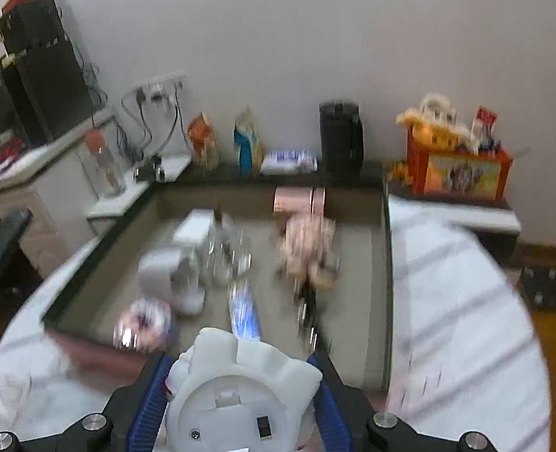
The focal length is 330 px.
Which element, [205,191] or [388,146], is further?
[388,146]

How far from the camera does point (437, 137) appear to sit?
825mm

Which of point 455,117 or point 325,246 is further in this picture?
point 455,117

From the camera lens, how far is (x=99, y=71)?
3.647ft

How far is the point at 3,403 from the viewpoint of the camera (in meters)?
0.200

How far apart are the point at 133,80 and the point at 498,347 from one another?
1.361 metres

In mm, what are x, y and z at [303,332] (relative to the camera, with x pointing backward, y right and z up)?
(-246, 21, -82)

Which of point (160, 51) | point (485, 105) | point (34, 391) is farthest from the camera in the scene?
point (160, 51)

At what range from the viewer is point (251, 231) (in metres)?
0.368

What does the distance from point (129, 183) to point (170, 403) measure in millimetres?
1236

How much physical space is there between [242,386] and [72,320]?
0.251 m

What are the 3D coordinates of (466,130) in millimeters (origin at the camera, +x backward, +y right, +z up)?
(-798, 539, 290)

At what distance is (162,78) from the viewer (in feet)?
3.653

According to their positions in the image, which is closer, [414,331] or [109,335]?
[414,331]

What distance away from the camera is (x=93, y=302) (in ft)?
0.935

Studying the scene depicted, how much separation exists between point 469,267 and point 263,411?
28.0cm

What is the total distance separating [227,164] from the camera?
4.088ft

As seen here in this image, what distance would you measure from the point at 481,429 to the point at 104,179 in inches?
49.32

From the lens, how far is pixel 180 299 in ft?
0.876

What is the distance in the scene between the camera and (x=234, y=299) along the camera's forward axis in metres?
0.266

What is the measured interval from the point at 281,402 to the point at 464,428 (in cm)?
17.5

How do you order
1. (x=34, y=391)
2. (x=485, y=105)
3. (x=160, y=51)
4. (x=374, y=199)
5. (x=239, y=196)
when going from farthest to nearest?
(x=160, y=51) > (x=485, y=105) > (x=239, y=196) > (x=374, y=199) > (x=34, y=391)

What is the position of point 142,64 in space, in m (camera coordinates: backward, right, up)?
(-1.084, -0.491, 0.648)
